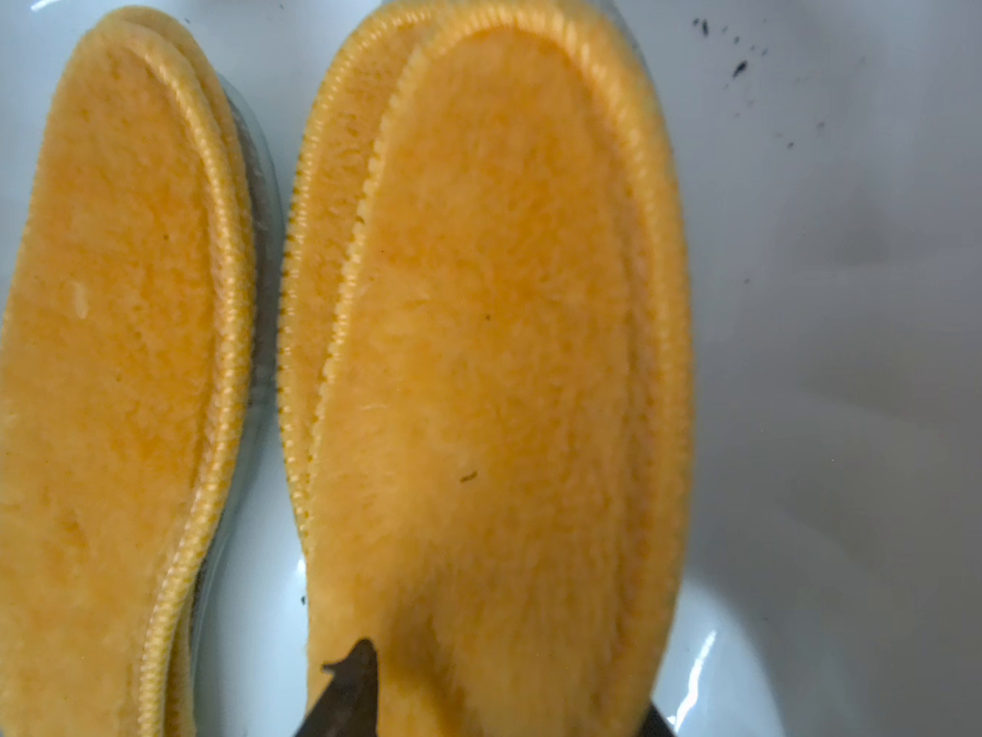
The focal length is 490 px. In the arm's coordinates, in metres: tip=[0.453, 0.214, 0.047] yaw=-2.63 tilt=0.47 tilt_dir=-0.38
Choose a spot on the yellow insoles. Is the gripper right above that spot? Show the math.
Yellow insoles: pixel (481, 332)
Spot straight below the gripper: (488, 667)
Error right in the picture ≈ 0.002 m
Error up in the picture ≈ 0.060 m
Picture right, in the arm's axes = (cos(yaw), sin(yaw)) = (cos(-2.63), sin(-2.63)) = (-0.872, -0.490)
Picture up, in the arm's axes = (-sin(yaw), cos(yaw)) = (0.490, -0.872)
Move = error right × picture right + error up × picture up = 0.002 × (-0.872, -0.490) + 0.060 × (0.490, -0.872) = (0.028, -0.053) m
New position = tip + move = (0.453, 0.214) + (0.028, -0.053) = (0.481, 0.161) m
Length of the move = √(0.028² + (-0.053)²) = 0.060 m
Lined up (within 0.02 m)? 0.060 ≥ 0.02, so no
